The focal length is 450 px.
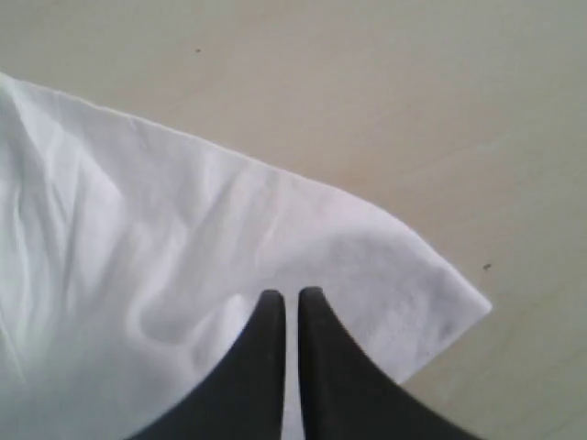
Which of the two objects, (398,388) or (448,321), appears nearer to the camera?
(398,388)

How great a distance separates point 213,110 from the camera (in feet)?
0.592

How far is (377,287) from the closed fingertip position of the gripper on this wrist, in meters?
0.055

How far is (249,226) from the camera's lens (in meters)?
0.176

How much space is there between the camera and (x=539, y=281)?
0.154m

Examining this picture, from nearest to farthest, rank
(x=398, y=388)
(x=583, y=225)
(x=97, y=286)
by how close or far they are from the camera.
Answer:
(x=398, y=388), (x=583, y=225), (x=97, y=286)

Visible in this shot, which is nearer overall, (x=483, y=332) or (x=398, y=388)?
(x=398, y=388)

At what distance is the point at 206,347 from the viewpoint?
0.179 meters

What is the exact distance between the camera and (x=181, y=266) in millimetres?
181

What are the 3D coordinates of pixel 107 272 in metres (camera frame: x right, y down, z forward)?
(-0.073, 0.028, 0.182)

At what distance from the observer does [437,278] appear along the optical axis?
16.2cm

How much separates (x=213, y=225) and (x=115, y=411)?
3.25 inches

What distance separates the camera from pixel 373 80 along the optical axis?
0.548 ft

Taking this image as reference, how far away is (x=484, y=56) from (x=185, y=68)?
0.113 m

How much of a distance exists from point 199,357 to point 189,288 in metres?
0.028

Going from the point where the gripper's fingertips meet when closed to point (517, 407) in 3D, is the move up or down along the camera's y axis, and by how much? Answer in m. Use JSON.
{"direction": "down", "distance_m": 0.037}

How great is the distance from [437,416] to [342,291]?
0.104m

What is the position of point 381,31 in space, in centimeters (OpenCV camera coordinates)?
(3.3, -6.3, 16.7)

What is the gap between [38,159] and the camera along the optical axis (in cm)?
18.3

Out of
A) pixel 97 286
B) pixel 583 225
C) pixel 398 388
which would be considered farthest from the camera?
pixel 97 286

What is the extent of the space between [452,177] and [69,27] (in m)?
0.167

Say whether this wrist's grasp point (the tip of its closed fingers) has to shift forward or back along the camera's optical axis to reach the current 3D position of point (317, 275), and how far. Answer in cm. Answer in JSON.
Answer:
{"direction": "forward", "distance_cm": 5.1}

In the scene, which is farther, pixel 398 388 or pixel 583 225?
pixel 583 225

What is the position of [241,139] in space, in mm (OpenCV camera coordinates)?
(-20, -25, 178)

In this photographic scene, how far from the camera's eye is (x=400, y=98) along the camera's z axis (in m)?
0.165

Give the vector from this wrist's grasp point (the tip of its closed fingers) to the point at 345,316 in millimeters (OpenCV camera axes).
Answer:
(18, 9, 48)

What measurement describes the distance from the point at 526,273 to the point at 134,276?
0.145m
